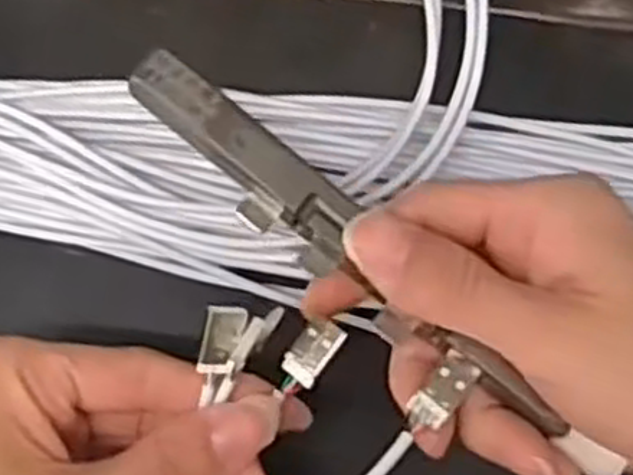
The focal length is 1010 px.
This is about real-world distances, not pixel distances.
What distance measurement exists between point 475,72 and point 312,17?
0.254 ft

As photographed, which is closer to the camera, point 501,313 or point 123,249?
point 501,313

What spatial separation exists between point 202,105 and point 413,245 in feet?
0.247

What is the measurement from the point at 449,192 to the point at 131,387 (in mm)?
113

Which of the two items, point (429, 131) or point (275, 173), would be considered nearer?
point (275, 173)

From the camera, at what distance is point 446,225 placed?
300mm

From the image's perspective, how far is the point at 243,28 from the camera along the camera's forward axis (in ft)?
1.323

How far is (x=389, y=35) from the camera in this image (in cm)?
41.0

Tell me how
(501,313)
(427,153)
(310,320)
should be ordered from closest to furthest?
(501,313), (310,320), (427,153)

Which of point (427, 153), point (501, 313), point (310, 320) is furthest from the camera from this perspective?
point (427, 153)

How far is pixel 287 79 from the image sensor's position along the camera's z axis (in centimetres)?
41.2

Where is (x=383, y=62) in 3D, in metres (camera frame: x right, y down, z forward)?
(0.027, -0.071, 0.412)

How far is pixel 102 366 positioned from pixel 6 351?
1.11 inches

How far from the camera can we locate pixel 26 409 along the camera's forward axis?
0.947 ft

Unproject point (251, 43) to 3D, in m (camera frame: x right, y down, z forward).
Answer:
(-0.026, -0.078, 0.406)

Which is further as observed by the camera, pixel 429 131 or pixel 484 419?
pixel 429 131

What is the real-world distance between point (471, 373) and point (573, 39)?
17.2 centimetres

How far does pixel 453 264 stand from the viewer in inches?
11.00

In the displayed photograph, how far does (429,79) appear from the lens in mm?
363

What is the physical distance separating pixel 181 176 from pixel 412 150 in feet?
0.276

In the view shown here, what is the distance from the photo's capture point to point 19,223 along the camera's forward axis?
14.19 inches

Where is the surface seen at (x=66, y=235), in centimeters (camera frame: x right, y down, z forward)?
(-8.9, -0.1, 36.1)

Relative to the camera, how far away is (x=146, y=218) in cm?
35.8
